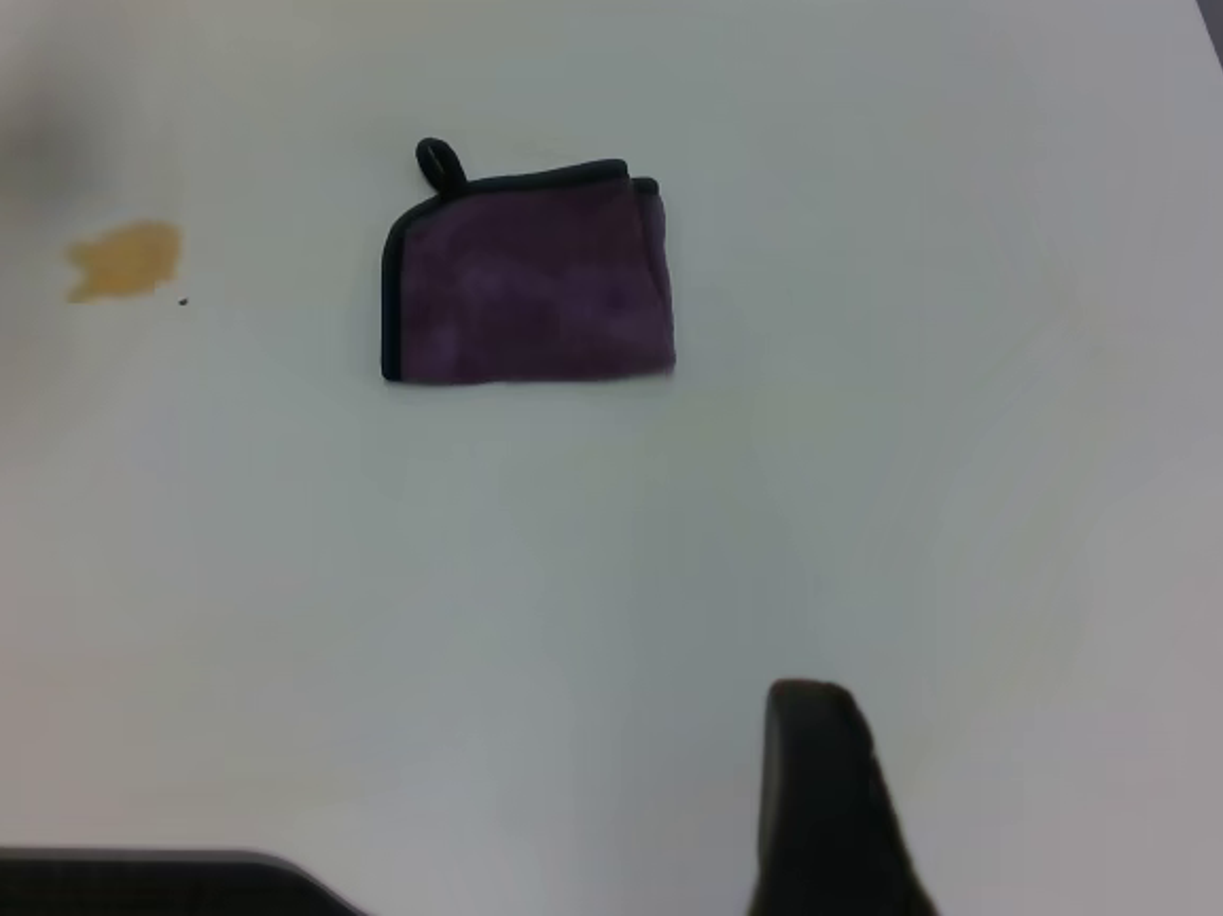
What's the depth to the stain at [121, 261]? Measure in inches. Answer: 23.4 in.
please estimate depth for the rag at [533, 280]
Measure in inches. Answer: 22.6 in.
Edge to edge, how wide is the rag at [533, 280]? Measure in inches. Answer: 5.1 in.
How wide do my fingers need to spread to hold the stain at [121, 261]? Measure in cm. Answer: 4.8 cm.
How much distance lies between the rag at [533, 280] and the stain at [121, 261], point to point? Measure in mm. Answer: 191 mm.
